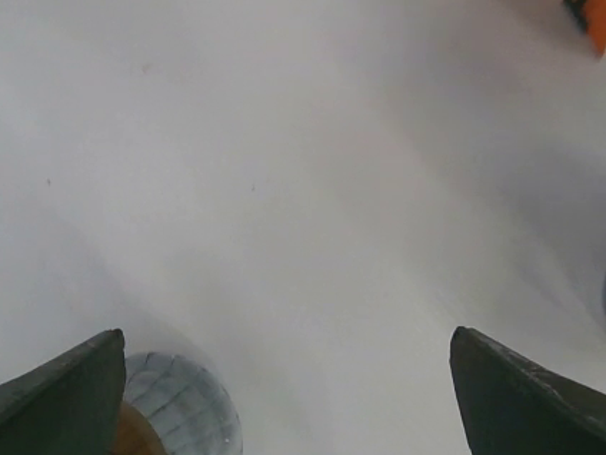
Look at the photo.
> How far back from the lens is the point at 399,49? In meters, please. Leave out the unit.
0.349
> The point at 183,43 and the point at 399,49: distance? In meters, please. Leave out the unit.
0.142
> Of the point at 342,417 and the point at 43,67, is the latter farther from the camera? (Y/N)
Y
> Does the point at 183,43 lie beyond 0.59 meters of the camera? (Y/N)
N
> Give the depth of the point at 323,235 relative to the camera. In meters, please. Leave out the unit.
0.345
